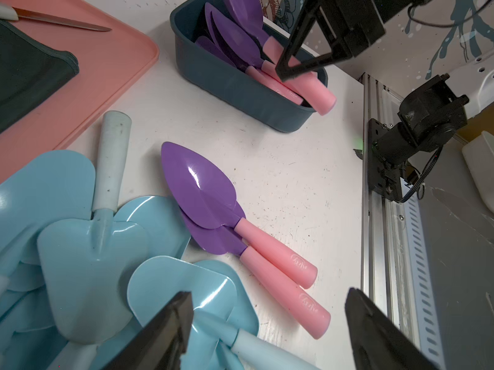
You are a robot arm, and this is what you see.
Is the dark blue oblong storage box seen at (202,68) still farther away than 10 cm along the line the tool tip is pointing? Yes or no?

yes

For the next grasp on the dark blue oblong storage box, shift left or shift right?

left

For the tool to point directly at the dark blue oblong storage box, does it move up or down in the camera picture?

up

